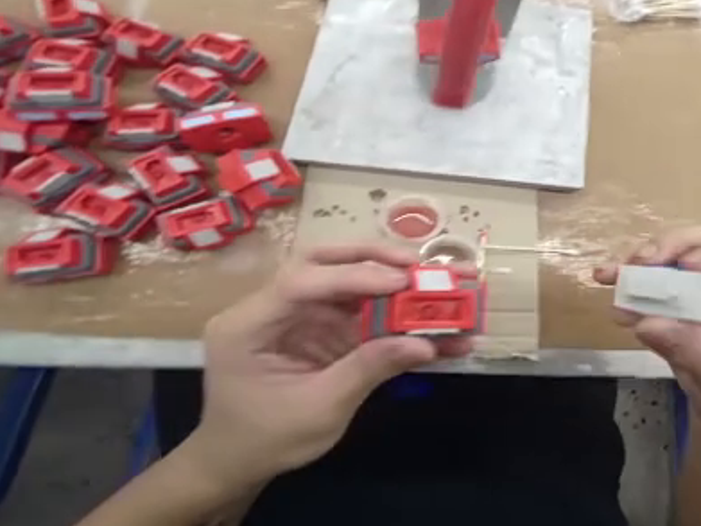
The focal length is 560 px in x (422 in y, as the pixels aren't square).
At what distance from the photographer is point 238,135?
1.224 feet

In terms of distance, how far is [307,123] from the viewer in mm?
378

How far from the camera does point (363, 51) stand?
375 mm

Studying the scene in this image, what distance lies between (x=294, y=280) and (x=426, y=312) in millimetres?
52

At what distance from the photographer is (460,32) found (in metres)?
0.21

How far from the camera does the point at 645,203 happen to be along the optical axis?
1.202 ft

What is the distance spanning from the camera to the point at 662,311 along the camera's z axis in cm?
18.8

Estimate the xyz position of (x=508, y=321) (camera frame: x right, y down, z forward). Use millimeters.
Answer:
(98, 50, 365)

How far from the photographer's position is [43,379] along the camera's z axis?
63.9 centimetres

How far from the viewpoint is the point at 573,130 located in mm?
355

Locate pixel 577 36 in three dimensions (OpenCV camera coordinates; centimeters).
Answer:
(16.2, -21.9, 36.2)

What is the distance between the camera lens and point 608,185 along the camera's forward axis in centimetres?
37.0

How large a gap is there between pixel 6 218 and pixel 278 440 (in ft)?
0.85

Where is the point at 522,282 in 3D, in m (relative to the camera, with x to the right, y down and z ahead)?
(0.108, 0.019, 0.363)

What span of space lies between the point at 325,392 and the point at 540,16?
0.36m
